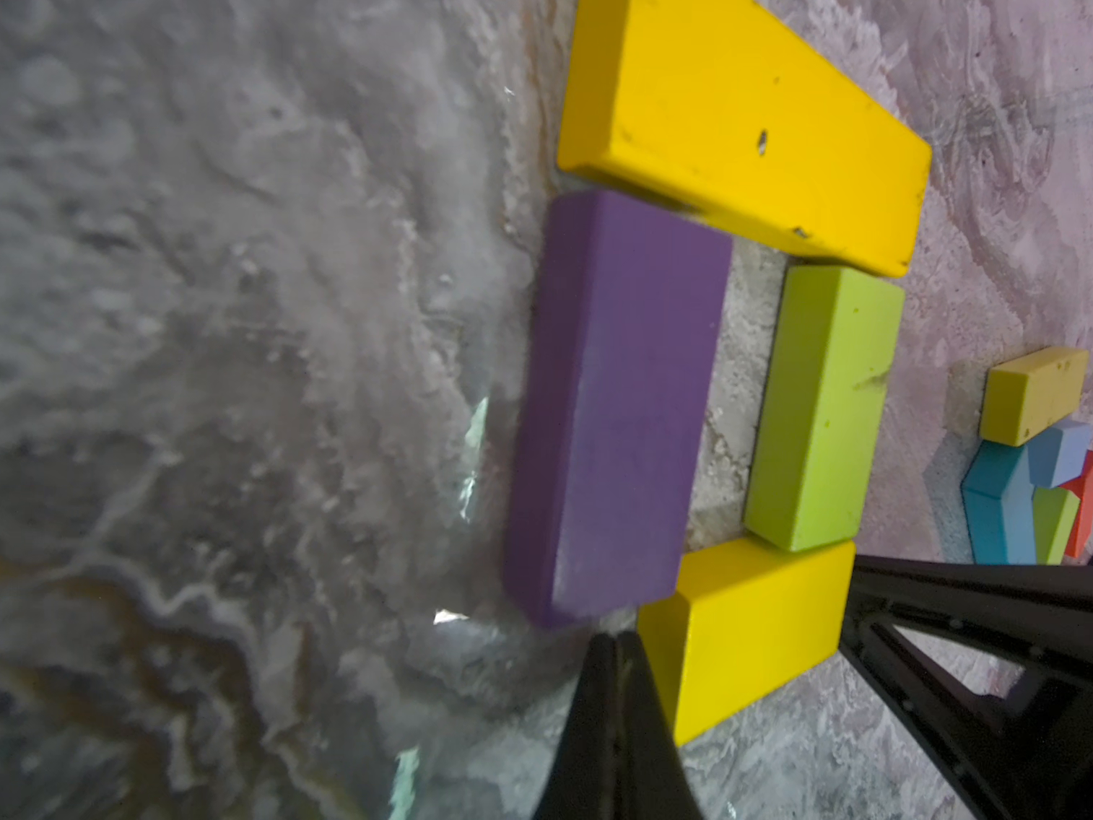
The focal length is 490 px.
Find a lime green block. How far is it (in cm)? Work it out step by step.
Location: (840, 310)
Edge pixels: (796, 551), (848, 268)
Size in pixels = √((848 - 796)² + (551 - 268)²) = 288 px
Physical size ≈ 5.9 cm
Depth = focal length · physical size / size in pixels = 490 · 5.9 / 288 = 10.0 cm
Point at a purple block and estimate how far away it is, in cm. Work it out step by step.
Location: (633, 268)
Edge pixels: (577, 620), (644, 203)
Size in pixels = √((644 - 577)² + (620 - 203)²) = 422 px
Physical size ≈ 6.0 cm
Depth = focal length · physical size / size in pixels = 490 · 6.0 / 422 = 7.0 cm
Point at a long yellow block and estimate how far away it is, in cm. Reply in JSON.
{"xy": [1033, 385], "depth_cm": 19.8}
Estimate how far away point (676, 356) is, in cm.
7.9
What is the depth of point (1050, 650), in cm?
11.0
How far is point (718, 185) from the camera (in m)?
0.077
